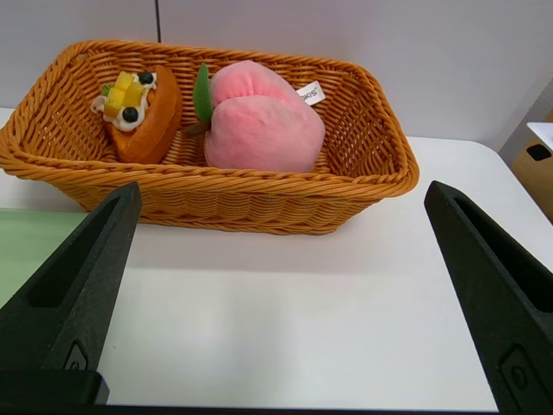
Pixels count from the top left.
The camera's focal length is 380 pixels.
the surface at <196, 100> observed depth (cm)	31.0
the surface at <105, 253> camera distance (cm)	9.3
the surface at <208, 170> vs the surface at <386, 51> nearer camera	surface at <208, 170>
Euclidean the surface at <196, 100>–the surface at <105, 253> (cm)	24.1
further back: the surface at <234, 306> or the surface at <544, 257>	surface at <544, 257>
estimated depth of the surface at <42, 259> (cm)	27.5
